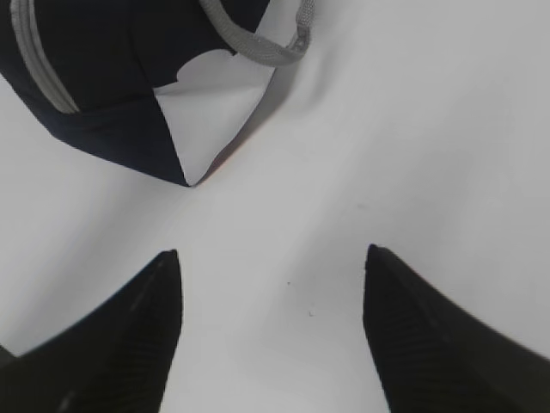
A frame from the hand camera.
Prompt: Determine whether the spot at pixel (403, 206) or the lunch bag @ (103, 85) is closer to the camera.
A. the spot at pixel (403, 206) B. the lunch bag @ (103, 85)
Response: B

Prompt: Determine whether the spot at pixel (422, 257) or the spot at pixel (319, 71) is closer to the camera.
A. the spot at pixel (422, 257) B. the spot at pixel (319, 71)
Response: A

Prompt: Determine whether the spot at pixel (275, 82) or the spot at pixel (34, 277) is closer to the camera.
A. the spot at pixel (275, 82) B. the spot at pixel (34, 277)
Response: B

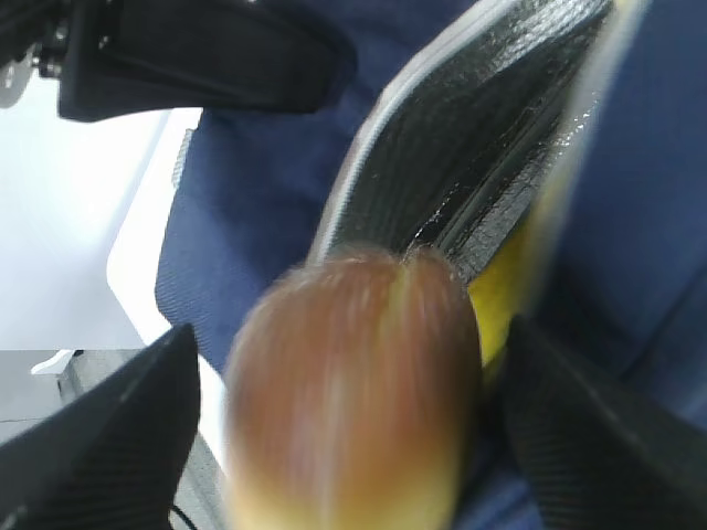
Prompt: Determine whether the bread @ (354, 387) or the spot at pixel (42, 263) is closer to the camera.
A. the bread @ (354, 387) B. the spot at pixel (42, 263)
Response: A

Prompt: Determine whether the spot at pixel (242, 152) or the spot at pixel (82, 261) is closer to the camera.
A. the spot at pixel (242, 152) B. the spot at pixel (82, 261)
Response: A

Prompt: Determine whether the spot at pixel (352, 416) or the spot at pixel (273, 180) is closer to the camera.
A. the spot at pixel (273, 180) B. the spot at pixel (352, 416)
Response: B

